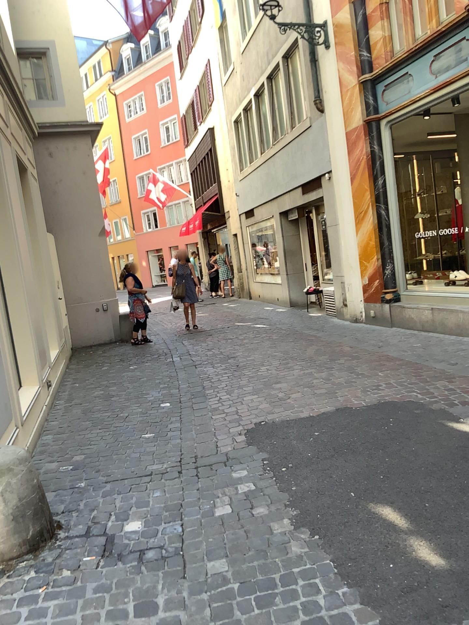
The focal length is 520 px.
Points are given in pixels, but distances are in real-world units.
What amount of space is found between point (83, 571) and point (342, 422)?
2.08m

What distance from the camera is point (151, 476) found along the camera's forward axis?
3.34 m

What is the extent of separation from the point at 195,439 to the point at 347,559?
1.90 m

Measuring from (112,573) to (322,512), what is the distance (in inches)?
40.4

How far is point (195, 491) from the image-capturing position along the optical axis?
306 cm

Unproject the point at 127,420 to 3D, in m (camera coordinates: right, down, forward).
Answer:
(-0.95, 0.96, 4.59)

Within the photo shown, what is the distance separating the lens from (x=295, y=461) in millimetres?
3250

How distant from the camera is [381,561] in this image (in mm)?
2146

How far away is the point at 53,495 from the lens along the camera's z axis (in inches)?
124

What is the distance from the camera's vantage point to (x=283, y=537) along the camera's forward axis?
8.01 feet

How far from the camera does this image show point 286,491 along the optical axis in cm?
289

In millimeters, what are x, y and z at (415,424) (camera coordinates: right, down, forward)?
(1220, 775, 3559)

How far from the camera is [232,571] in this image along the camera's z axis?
2248 mm

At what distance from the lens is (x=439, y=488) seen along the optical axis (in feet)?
8.75

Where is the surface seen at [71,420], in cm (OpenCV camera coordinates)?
(-148, 98, 472)
